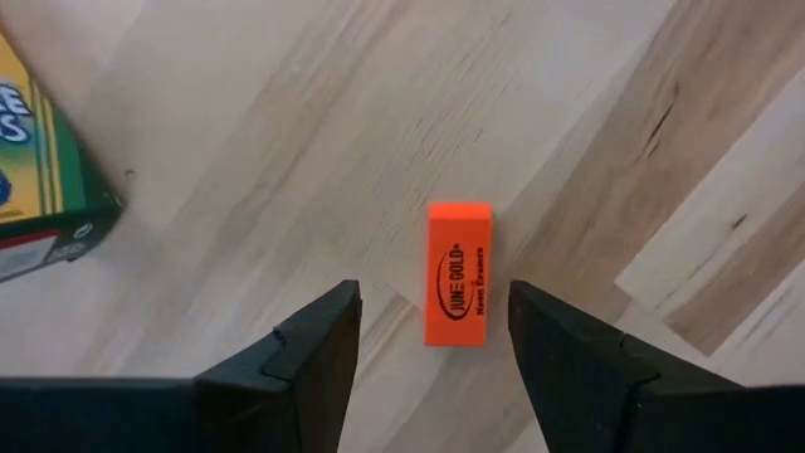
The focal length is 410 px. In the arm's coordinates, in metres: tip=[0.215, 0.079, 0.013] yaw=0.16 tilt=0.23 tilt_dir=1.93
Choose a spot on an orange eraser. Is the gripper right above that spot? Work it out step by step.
Orange eraser: at (459, 292)
Where the gripper would land: (440, 285)
Offset right in the image: about 0.006 m
Offset up in the image: about -0.002 m
Image right, in the arm's axes = (cos(yaw), sin(yaw)) = (cos(0.16), sin(0.16)) = (0.987, 0.159)
Image up, in the arm's axes = (-sin(yaw), cos(yaw)) = (-0.159, 0.987)
Move = offset right * image right + offset up * image up = 0.006 * (0.987, 0.159) + (-0.002) * (-0.159, 0.987) = (0.006, -0.001) m
Target = tip + move = (0.215, 0.079) + (0.006, -0.001) = (0.221, 0.078) m
Distance to move = sqrt(0.006^2 + (-0.001)^2) = 0.006 m
Lined up (within 0.02 m)? 0.006 < 0.02, so yes
